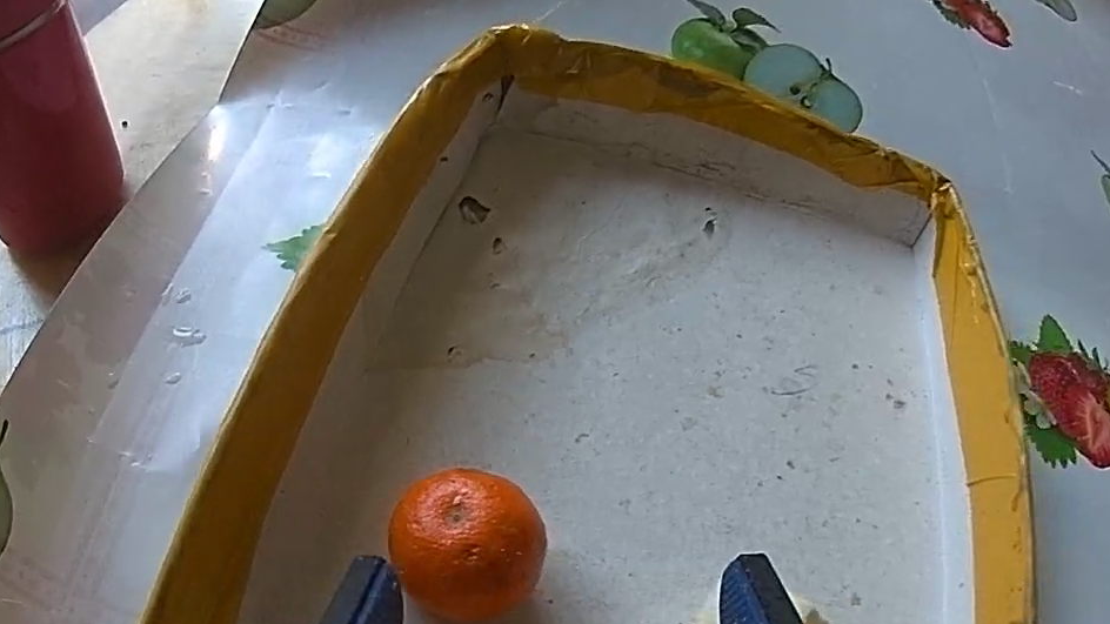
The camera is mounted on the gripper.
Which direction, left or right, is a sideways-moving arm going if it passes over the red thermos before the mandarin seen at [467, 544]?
right
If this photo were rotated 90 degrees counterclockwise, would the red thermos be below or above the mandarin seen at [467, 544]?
below
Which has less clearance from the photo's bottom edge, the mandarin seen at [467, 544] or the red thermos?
the mandarin
